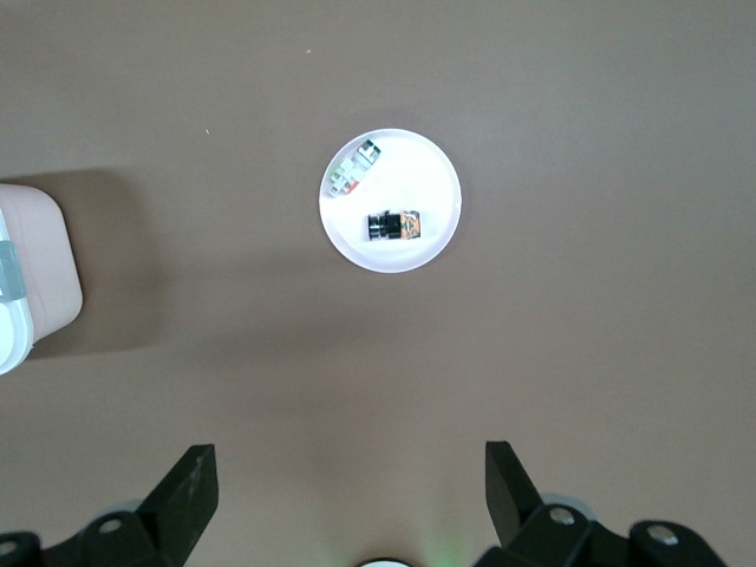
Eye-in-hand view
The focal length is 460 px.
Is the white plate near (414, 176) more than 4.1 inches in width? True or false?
True

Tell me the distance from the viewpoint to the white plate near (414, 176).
The depth is 59.6 centimetres.

